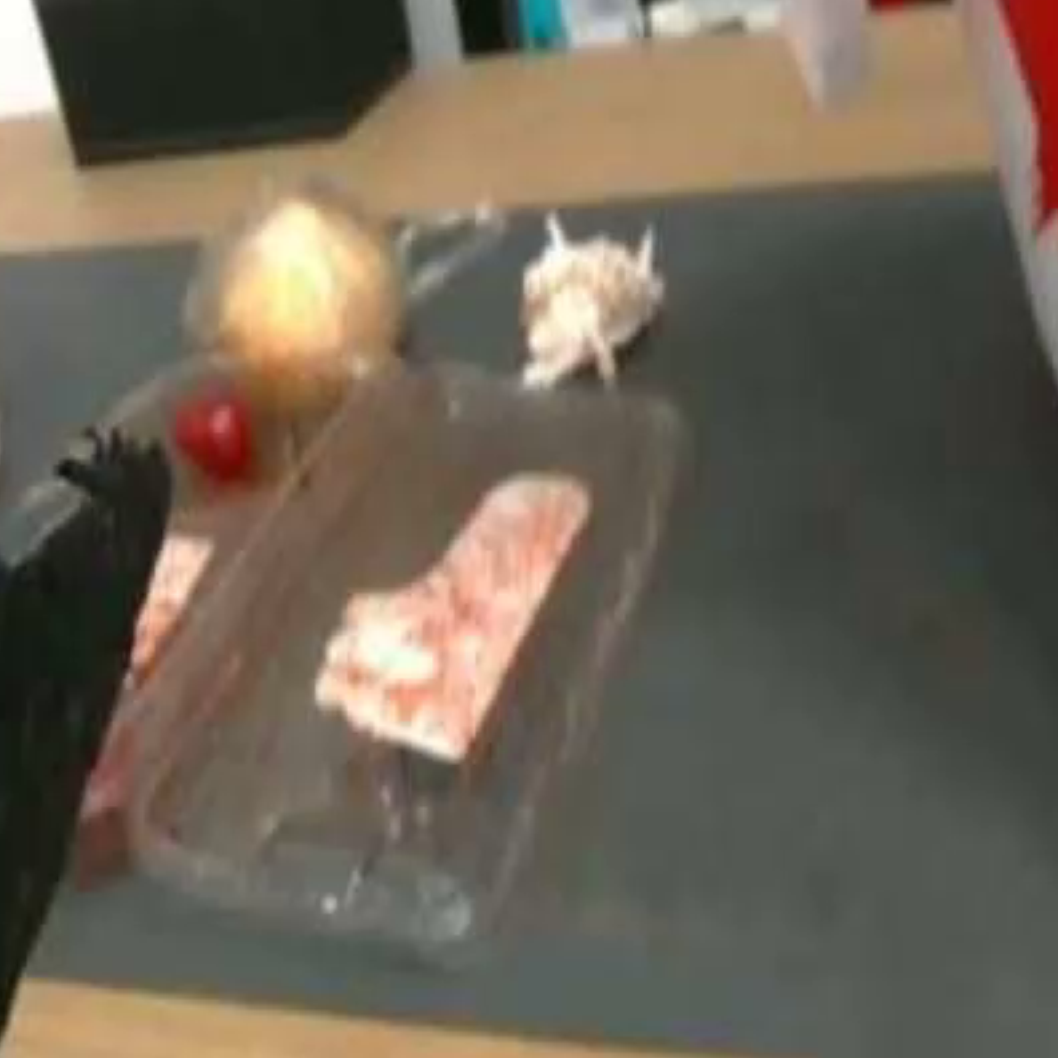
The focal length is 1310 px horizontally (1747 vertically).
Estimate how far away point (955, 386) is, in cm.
46.6
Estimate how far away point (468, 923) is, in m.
0.33
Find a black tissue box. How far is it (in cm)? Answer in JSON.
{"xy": [260, 36], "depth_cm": 80.2}
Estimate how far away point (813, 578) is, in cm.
40.0
